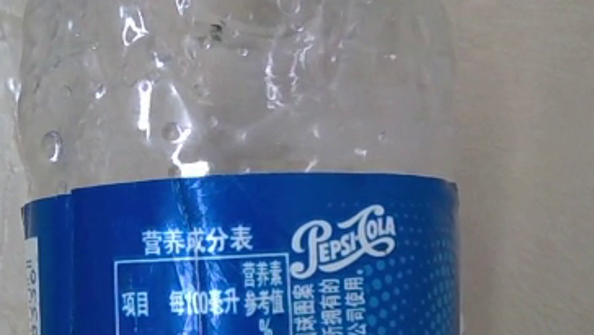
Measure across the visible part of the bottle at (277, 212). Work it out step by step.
True span ≈ 4.8 cm
Edge pixels: (25, 224), (455, 205)
Span in the image = √((455 - 25)² + (224 - 205)²) = 430 px
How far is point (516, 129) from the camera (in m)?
0.146
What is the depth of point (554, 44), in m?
0.149
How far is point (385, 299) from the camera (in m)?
0.063
